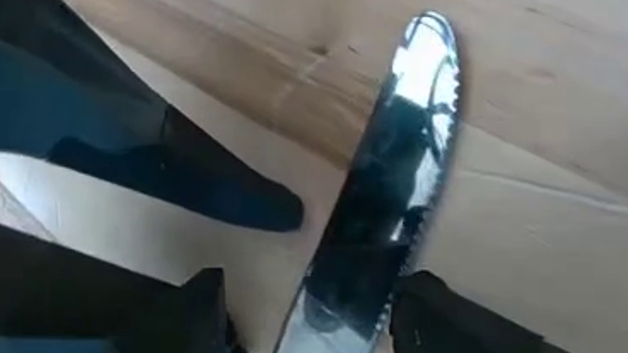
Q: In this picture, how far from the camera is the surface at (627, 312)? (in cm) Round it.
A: In this image, the depth of the surface at (627, 312) is roughly 8 centimeters.
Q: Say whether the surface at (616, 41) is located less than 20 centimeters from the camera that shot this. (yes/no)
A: yes
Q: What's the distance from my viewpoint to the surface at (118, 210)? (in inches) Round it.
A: The surface at (118, 210) is at a depth of 6 inches.
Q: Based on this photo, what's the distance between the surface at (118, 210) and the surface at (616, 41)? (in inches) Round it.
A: The estimated distance from the surface at (616, 41) to the surface at (118, 210) is 5 inches.
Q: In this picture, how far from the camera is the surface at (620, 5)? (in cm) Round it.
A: From the lens, the surface at (620, 5) is about 8 centimeters away.
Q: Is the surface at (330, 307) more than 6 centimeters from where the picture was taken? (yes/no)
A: yes
